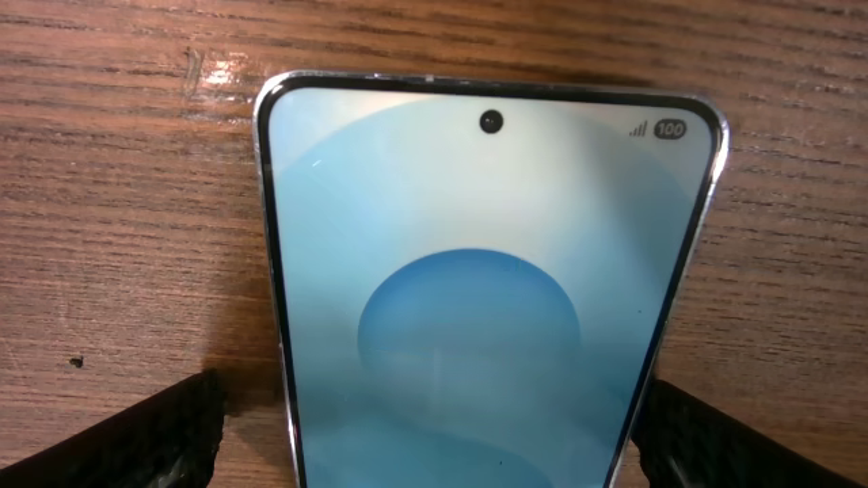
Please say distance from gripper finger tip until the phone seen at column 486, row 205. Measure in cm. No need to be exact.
The gap is 5 centimetres.
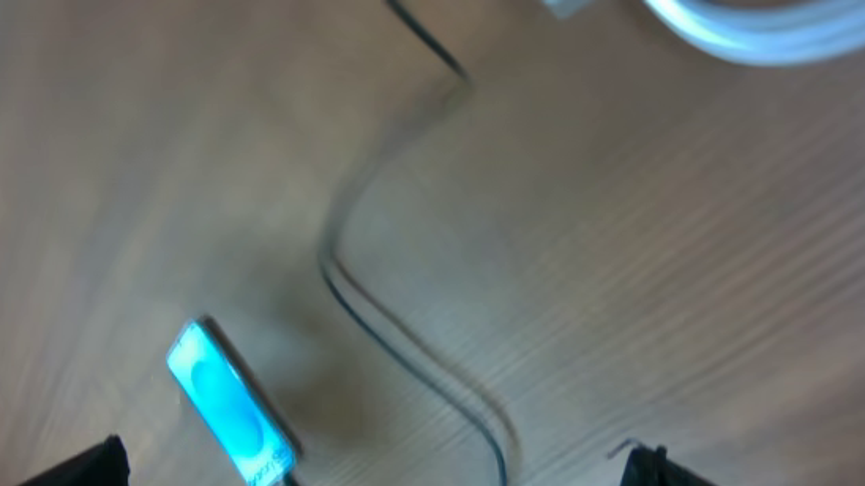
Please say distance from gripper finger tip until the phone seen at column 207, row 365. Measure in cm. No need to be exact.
The gap is 36 centimetres.
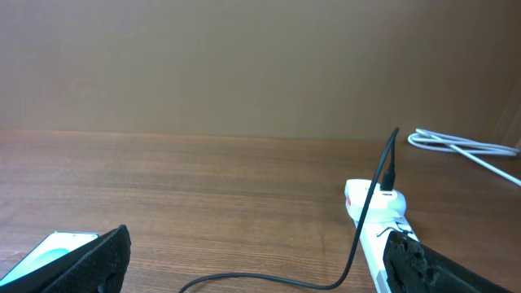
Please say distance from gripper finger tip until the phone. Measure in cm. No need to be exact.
The gap is 35 centimetres.
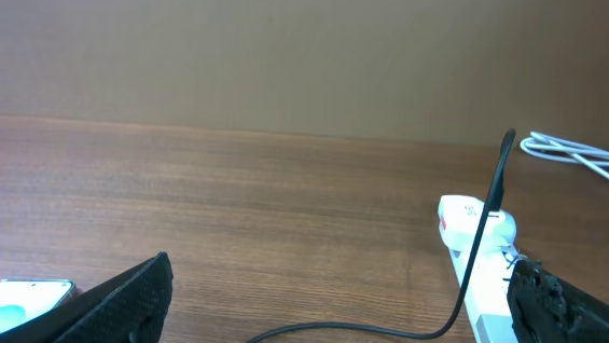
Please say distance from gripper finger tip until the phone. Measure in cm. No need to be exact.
The gap is 33 centimetres.
